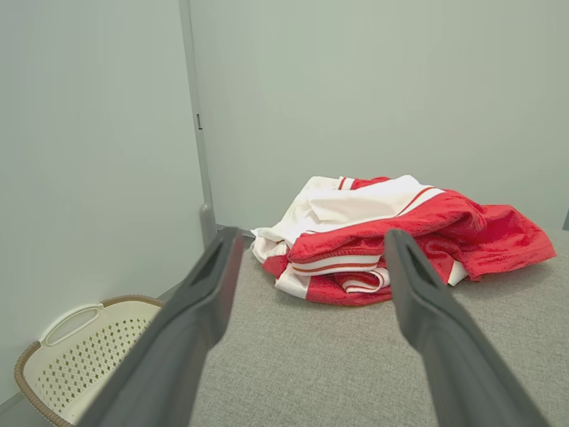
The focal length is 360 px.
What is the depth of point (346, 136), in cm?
89.9
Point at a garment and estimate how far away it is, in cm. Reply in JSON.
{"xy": [320, 249], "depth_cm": 33.0}
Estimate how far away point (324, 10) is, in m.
0.808
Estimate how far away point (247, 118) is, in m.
0.993
